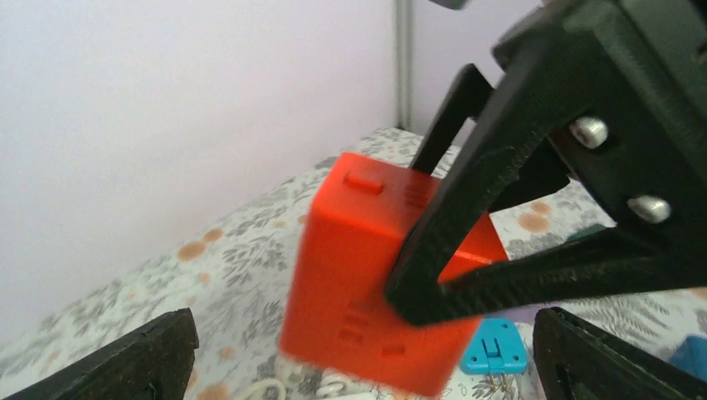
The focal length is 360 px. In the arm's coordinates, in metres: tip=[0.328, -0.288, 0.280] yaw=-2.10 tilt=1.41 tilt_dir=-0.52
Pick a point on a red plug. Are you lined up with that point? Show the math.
Red plug: pixel (358, 275)
Going straight down, the gripper lands: below the picture
Offset right in the picture: about -0.001 m
Offset up in the picture: about 0.013 m
Picture right, in the arm's axes = (cos(yaw), sin(yaw)) = (cos(-2.10), sin(-2.10)) = (-0.505, -0.863)
Picture up, in the arm's axes = (-sin(yaw), cos(yaw)) = (0.863, -0.505)
Move = offset right * picture right + offset up * picture up = -0.001 * (-0.505, -0.863) + 0.013 * (0.863, -0.505) = (0.012, -0.006) m
Goal = tip + move = (0.328, -0.288) + (0.012, -0.006) = (0.340, -0.294) m
Distance to move = sqrt(0.012^2 + (-0.006)^2) = 0.013 m
Lined up (within 0.02 m)? 0.013 < 0.02, so yes
